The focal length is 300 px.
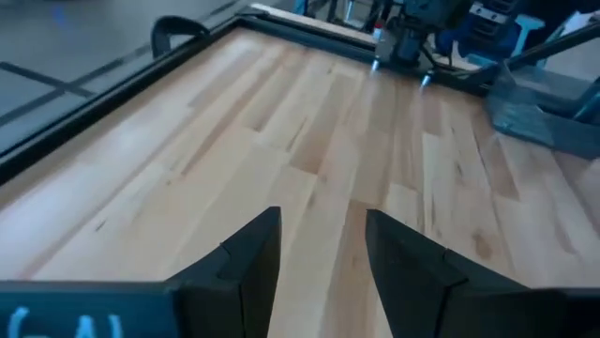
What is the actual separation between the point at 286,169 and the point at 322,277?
5.54 inches

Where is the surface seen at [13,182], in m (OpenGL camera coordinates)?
(-0.280, -0.010, -0.291)

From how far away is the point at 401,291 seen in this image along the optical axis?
0.262ft

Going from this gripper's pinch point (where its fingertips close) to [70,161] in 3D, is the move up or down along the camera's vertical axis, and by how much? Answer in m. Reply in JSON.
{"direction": "up", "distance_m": 0.030}

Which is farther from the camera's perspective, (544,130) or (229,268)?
(544,130)

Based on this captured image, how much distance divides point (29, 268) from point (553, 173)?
2.140 feet

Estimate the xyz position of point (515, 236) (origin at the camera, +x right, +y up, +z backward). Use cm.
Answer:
(25.0, -7.5, -35.3)

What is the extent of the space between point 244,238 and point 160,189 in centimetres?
27.3

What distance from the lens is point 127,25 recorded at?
8.647 ft

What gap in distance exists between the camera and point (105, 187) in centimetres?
30.6

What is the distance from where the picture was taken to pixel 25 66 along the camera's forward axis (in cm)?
196.4

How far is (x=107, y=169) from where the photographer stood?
0.322 metres

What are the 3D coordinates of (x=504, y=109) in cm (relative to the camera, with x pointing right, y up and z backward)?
(35.1, 10.9, -52.0)

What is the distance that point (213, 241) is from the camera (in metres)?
0.283

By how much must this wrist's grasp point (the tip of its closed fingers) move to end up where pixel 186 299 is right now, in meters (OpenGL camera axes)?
(-0.023, 0.005, 0.075)

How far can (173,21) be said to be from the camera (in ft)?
1.757

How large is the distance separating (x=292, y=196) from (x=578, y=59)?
0.633 meters

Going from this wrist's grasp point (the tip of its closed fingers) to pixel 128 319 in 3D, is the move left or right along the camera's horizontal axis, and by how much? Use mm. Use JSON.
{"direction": "left", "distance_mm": 30}

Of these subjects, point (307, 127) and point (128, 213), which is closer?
point (128, 213)

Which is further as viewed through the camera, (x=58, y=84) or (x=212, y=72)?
(x=58, y=84)

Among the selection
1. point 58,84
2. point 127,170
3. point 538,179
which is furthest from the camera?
point 58,84

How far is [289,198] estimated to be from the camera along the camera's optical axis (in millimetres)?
336

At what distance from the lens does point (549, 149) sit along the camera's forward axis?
1.692 ft

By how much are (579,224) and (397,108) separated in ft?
0.975

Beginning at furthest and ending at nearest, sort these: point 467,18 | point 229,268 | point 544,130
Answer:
1. point 544,130
2. point 467,18
3. point 229,268

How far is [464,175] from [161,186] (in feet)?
1.276

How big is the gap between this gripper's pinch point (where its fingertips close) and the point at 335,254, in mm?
197
